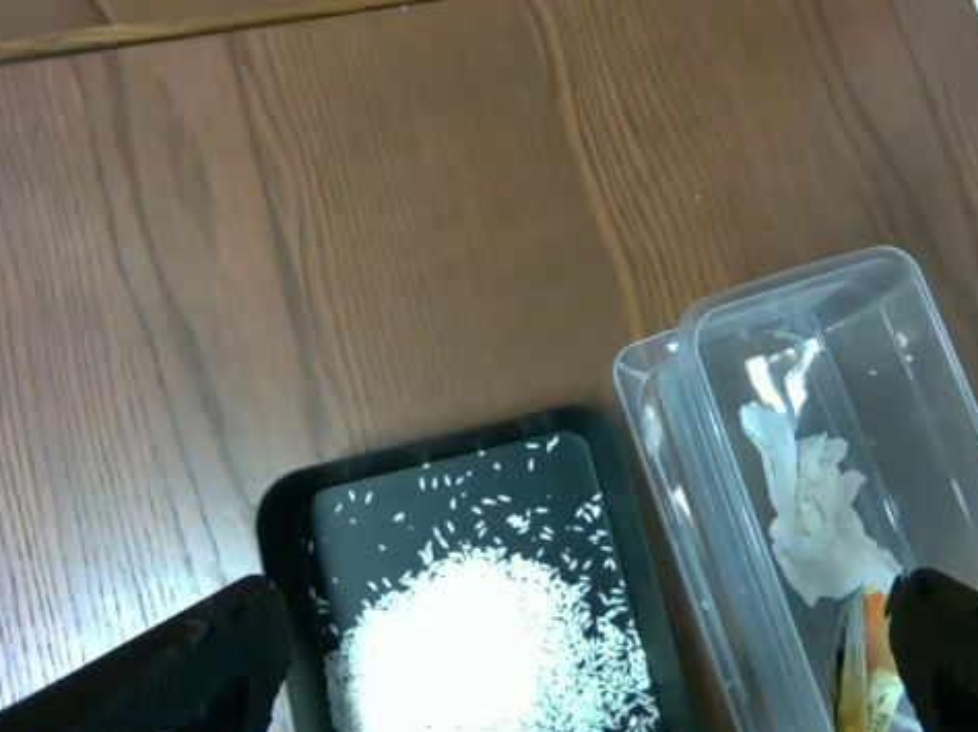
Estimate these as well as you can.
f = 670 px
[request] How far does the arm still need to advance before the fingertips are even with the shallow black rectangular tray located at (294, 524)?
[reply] 21.8 centimeters.
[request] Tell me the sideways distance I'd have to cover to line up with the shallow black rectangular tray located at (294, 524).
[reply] About 15.8 centimeters left.
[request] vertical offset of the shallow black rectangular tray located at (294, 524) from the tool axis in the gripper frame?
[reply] It's 16.2 centimeters down.
